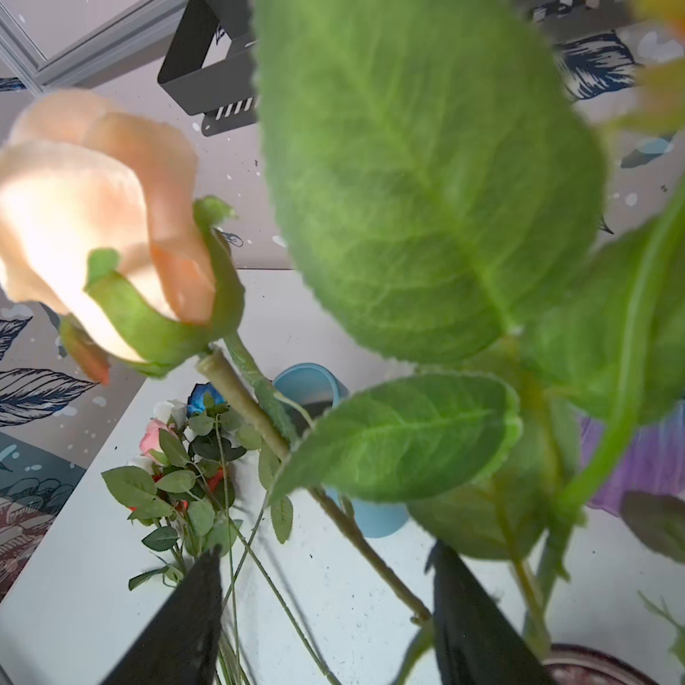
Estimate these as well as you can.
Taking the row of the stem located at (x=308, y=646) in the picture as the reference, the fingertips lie above it.
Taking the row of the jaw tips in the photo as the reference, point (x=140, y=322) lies above it.
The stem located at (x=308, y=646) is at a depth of 15.8 inches.
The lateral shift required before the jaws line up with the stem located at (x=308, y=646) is 0.7 inches to the left.
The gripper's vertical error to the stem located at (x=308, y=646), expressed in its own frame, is 14.0 inches down.
